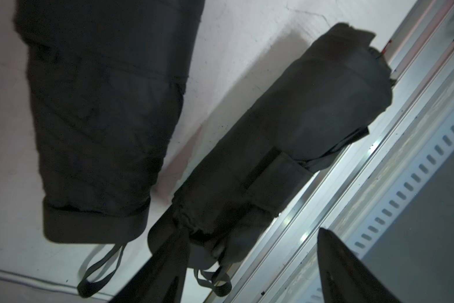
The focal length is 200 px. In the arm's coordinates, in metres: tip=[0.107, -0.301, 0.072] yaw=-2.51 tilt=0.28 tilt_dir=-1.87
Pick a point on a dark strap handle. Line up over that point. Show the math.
Dark strap handle: at (88, 288)
Going straight down, the gripper lands at: (246, 219)
Error right in the picture ≈ -0.113 m
Error up in the picture ≈ -0.073 m
Picture right, in the arm's axes = (cos(yaw), sin(yaw)) = (cos(-2.51), sin(-2.51)) = (-0.807, -0.590)
Picture up, in the arm's axes = (-sin(yaw), cos(yaw)) = (0.590, -0.807)
Move = error right · picture right + error up · picture up = -0.113 · (-0.807, -0.590) + (-0.073) · (0.590, -0.807) = (0.048, 0.126) m
Target = tip + move = (0.107, -0.301) + (0.048, 0.126) = (0.155, -0.175) m
Length of the move = √(0.048² + 0.126²) = 0.135 m
Already lined up (within 0.02 m)? 0.135 ≥ 0.02, so no
